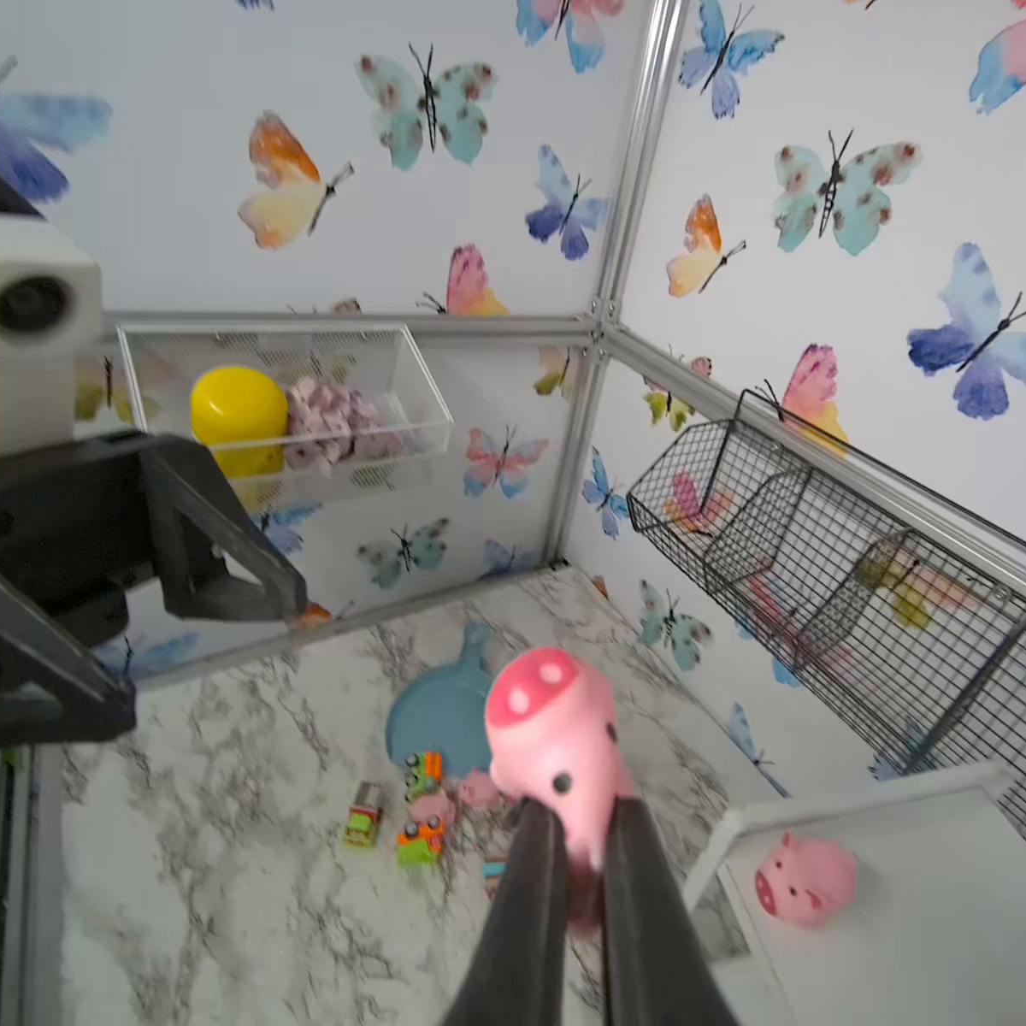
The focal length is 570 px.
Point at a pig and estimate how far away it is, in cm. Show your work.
Location: (807, 874)
Edge pixels: (756, 871), (853, 891)
Span in the image = sqrt((853 - 756)**2 + (891 - 871)**2) = 99 px
Physical span ~ 4.4 cm
Distance from the camera = focal length * physical span / span in the image = 570 * 4.4 / 99 = 25.3 cm
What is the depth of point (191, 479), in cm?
19.8
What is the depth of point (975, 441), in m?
0.506
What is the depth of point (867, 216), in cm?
55.2
